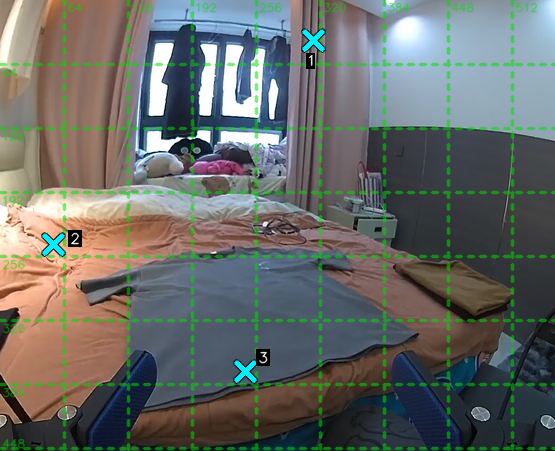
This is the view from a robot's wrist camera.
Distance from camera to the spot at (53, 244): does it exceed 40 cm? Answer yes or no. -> yes
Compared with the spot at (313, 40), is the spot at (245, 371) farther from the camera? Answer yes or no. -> no
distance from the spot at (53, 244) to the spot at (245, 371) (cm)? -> 103.2 cm
